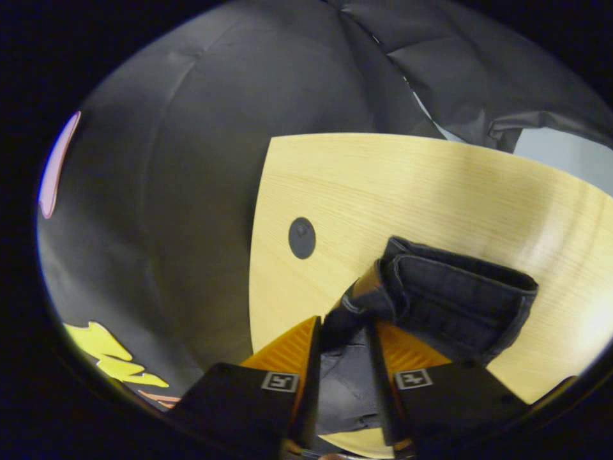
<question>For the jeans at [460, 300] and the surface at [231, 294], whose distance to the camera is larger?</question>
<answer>the surface at [231, 294]</answer>
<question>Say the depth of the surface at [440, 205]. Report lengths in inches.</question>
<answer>4.8 in</answer>
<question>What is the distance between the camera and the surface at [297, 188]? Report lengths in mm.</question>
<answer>246 mm</answer>
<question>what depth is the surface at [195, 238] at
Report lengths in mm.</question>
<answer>264 mm</answer>
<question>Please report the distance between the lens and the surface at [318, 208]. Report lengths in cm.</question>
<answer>22.0 cm</answer>
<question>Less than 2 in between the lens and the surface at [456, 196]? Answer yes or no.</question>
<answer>no</answer>
